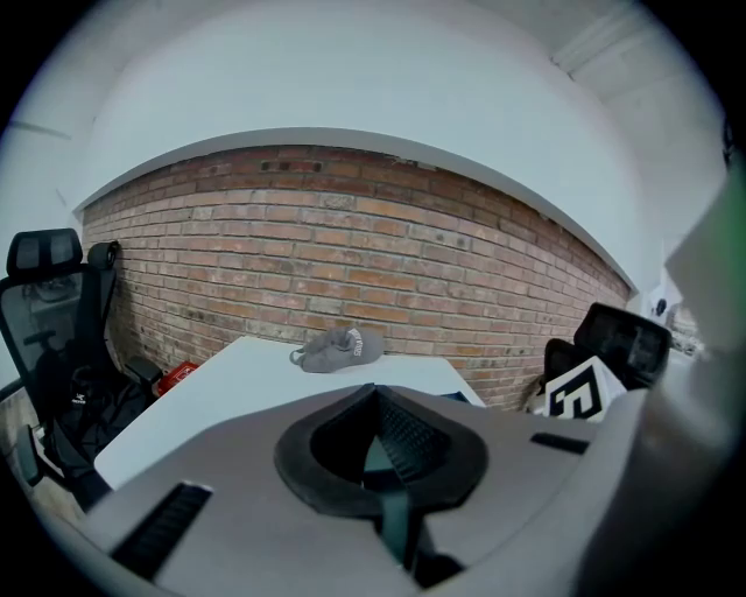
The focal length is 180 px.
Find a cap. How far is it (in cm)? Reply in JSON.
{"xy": [337, 349], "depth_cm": 46.8}
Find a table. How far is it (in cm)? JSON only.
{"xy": [220, 392], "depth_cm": 30.5}
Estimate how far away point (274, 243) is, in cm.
53.3
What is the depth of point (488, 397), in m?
0.744
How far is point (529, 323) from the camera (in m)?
0.678
